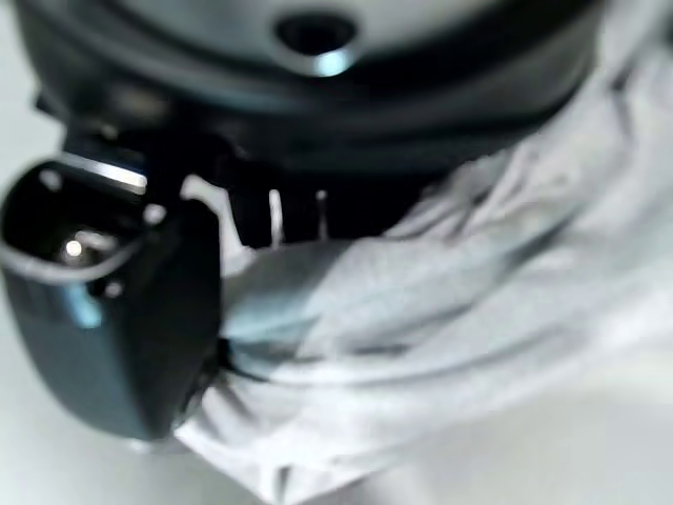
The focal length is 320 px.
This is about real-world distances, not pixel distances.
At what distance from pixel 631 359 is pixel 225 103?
0.619 feet

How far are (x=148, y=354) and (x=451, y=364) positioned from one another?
79 mm

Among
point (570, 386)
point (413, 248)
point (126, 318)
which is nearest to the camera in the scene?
point (126, 318)

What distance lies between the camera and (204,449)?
0.320 ft

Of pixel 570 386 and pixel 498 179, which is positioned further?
pixel 570 386

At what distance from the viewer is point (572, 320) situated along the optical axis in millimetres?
97

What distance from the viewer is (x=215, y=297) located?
75mm

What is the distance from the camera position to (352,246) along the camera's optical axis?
0.09 m

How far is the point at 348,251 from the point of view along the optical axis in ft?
0.29

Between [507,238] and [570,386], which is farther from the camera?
[570,386]

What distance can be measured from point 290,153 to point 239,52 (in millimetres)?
19

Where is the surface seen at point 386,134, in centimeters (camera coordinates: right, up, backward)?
(0.9, 2.4, -5.9)

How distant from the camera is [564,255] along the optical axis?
0.303 ft

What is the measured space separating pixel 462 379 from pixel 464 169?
0.204 ft

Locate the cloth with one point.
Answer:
(421, 305)

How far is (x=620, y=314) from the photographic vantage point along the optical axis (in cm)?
9.7

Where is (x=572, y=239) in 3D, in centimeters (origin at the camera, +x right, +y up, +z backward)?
(6.9, 0.7, -9.3)

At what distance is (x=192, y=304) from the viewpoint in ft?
0.23
